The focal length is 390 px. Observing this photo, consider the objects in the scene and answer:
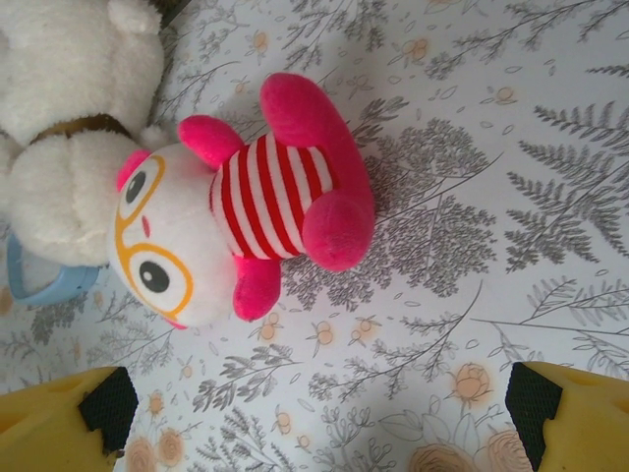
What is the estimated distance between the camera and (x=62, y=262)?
1.007ft

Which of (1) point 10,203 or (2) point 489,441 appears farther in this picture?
(1) point 10,203

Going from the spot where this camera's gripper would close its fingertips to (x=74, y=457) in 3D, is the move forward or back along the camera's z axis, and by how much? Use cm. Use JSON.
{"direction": "back", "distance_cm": 2.2}

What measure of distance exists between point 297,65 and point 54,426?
0.935 feet

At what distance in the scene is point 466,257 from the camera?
8.50 inches

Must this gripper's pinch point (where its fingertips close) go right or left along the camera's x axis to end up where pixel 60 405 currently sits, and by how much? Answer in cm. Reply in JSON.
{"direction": "left", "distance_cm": 4.8}

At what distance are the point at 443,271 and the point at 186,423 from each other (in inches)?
9.36

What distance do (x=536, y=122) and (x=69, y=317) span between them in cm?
46.7

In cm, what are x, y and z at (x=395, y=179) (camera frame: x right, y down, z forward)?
(5.0, -3.6, 24.3)

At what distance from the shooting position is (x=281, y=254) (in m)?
0.228

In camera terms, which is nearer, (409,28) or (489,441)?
(489,441)

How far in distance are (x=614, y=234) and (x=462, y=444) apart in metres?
0.132

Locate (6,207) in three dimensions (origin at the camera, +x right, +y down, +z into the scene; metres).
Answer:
(-0.243, -0.022, 0.296)

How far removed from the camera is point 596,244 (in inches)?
7.32

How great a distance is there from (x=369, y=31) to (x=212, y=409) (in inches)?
11.90

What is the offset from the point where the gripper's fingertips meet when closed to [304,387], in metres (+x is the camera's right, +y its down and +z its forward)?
(-0.010, 0.067, 0.164)

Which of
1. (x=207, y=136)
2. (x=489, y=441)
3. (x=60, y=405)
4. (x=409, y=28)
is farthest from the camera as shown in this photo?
(x=409, y=28)

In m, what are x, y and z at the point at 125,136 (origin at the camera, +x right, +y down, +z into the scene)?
(-0.164, -0.085, 0.325)

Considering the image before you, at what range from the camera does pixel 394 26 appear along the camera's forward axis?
0.258 metres

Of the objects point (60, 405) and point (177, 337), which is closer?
point (60, 405)

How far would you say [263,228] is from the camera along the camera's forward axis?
217 mm

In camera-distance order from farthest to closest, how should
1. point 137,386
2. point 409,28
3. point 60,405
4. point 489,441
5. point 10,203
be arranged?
point 137,386
point 10,203
point 409,28
point 489,441
point 60,405

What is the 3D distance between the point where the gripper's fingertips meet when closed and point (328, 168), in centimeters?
14.2

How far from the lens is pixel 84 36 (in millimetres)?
294

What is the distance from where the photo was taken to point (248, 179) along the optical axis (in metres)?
0.218

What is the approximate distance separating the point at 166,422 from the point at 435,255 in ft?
0.856

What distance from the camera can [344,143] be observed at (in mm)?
223
